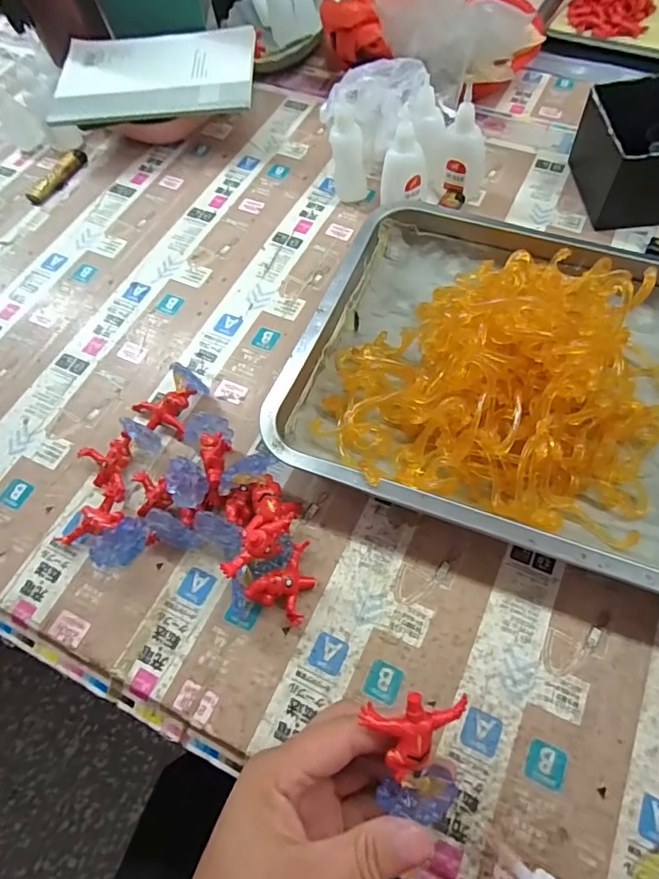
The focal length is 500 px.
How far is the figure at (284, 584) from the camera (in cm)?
30.9
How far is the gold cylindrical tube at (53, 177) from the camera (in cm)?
54.7
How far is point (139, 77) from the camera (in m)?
0.507
